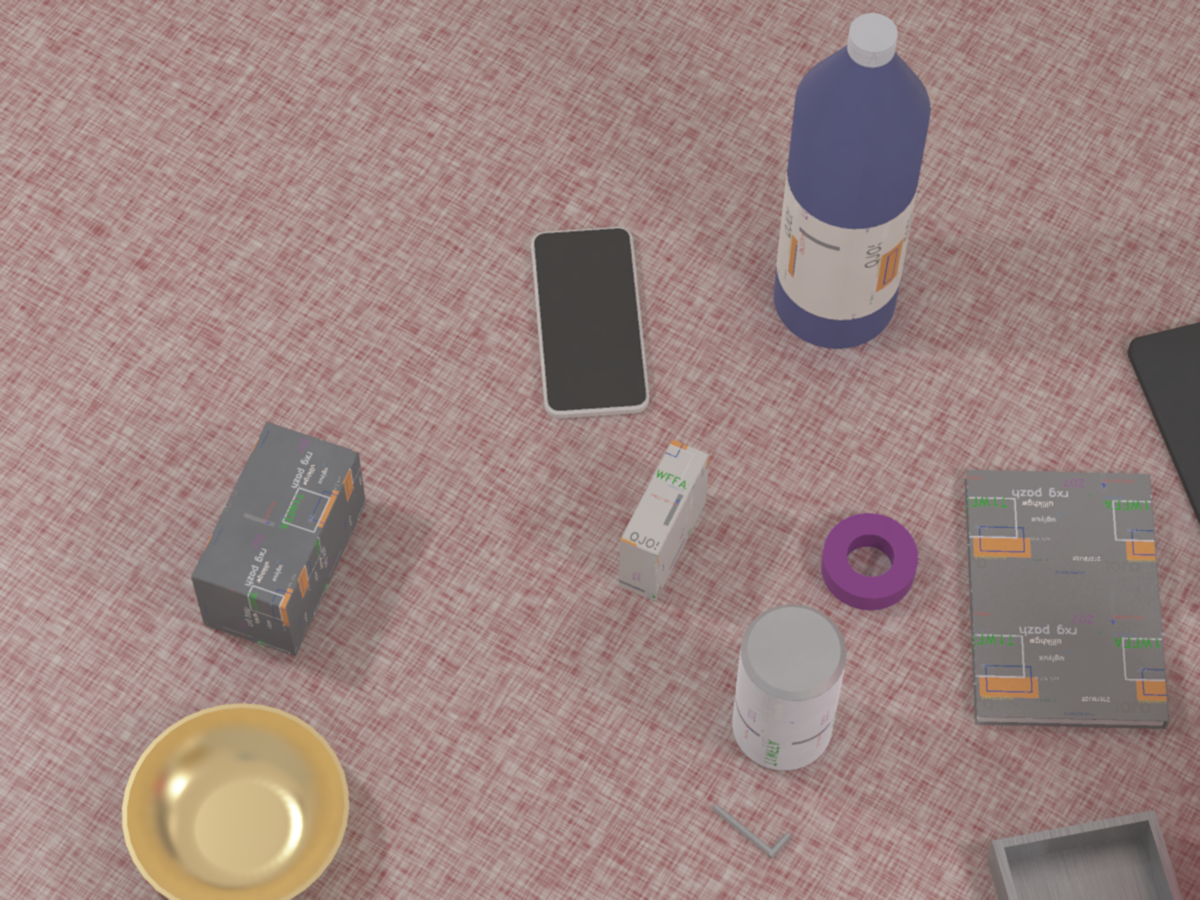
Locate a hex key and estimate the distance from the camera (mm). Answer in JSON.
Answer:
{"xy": [752, 836], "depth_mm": 1861}

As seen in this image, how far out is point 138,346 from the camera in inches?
80.32

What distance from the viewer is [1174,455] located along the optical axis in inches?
78.40

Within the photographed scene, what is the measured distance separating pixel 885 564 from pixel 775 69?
41.8 cm

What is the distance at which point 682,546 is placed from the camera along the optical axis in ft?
6.44

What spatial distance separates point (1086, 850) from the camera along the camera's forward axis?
6.101ft

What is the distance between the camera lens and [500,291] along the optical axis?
6.771ft

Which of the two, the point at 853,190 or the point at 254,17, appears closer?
the point at 853,190

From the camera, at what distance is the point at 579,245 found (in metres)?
2.07

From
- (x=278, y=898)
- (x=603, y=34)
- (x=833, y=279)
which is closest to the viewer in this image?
(x=278, y=898)

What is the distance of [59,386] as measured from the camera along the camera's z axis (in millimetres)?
2024

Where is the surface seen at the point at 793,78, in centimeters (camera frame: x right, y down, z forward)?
(14.5, -27.8, 215.5)

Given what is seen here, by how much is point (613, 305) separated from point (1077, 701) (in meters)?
0.43

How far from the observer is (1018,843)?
1833 millimetres

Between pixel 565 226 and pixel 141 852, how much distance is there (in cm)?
56.0

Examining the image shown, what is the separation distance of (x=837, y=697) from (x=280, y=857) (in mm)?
372

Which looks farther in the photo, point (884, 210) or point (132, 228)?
point (132, 228)

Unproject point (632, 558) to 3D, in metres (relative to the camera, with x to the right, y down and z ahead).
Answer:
(0.021, 0.072, 1.906)
